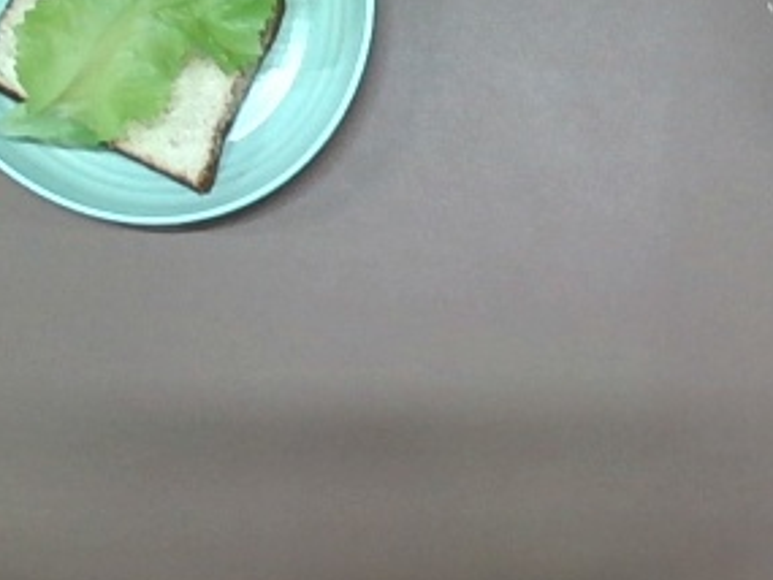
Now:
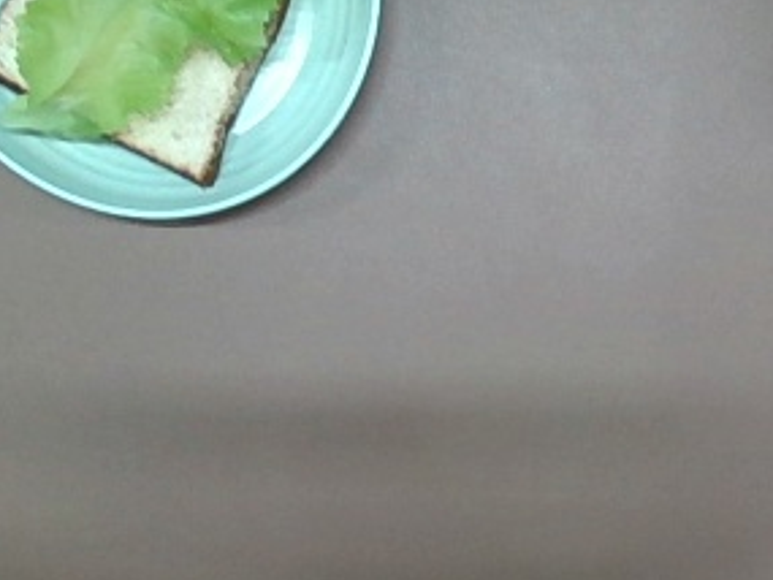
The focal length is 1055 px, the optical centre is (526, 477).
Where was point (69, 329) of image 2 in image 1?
[67, 334]
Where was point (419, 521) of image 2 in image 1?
[415, 523]
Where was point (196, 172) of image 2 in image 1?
[193, 178]
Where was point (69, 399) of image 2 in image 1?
[68, 404]
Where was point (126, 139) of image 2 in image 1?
[123, 146]
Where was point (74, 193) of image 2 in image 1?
[72, 200]
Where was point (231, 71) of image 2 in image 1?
[227, 79]
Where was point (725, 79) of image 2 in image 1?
[716, 84]
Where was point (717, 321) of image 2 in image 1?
[709, 323]
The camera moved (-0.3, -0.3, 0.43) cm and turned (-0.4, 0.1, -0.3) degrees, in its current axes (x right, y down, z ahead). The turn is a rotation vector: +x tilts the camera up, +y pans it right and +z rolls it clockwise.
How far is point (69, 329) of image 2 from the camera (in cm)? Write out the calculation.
Match in image 1: (67, 334)
Lens distortion: small
Corrected for the turn = (67, 334) rotated by (0.4, -0.1, 0.3) degrees = (65, 324)
Disparity in y = 324 − 329 = -5 px, too small to triangulate
Depth by eye ≈ 49.6 cm
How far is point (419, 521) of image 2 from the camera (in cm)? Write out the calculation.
Match in image 1: (415, 523)
Lens distortion: small
Corrected for the turn = (415, 523) rotated by (0.4, -0.1, 0.3) degrees = (413, 515)
Disparity in x = 413 − 419 = -6 px, too small to triangulate
Depth by eye ≈ 52.8 cm
